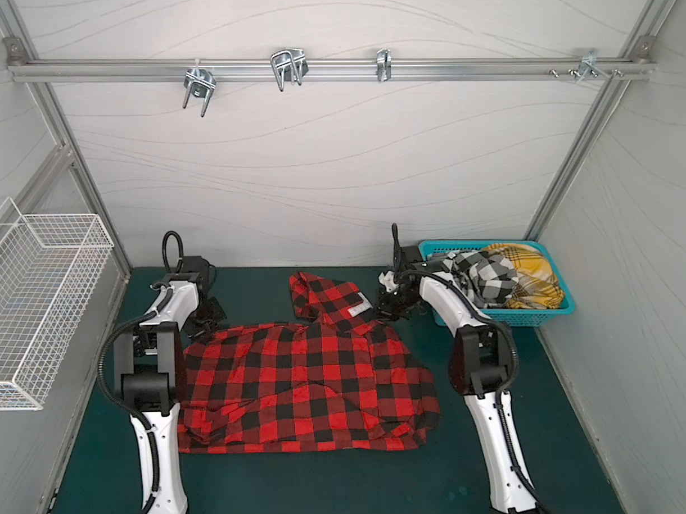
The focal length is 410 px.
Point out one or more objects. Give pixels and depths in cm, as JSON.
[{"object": "red black plaid shirt", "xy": [332, 375], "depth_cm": 100.3}, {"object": "black white checked shirt", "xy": [494, 274], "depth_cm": 107.0}, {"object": "yellow plaid shirt", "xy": [538, 287], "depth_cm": 105.1}]
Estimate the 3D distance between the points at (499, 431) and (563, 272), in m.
0.602
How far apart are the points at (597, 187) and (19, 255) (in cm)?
123.4
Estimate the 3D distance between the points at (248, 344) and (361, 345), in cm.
28.8
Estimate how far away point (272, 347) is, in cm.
106.1
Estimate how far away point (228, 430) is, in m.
0.907
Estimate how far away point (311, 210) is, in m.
1.127
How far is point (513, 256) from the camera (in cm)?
110.7
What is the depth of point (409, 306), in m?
0.985
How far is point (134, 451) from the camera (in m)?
0.637
